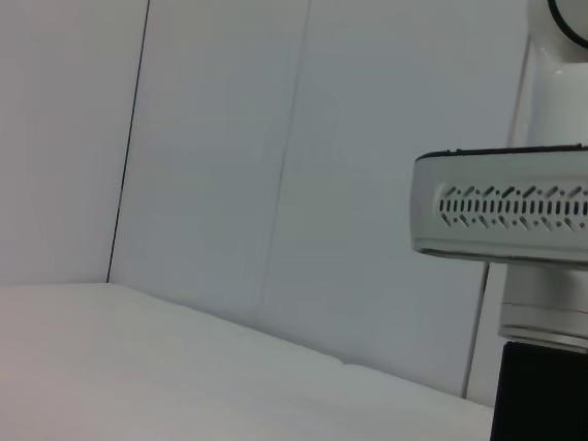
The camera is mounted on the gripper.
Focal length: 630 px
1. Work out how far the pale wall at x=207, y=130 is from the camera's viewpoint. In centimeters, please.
112.5 centimeters
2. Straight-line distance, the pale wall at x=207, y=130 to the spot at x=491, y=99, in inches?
19.3 inches
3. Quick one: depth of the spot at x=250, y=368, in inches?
32.9 inches
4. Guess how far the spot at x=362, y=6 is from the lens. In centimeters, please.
98.2 centimeters
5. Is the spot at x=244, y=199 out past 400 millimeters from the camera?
Yes
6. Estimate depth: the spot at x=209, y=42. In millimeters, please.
1127 millimeters
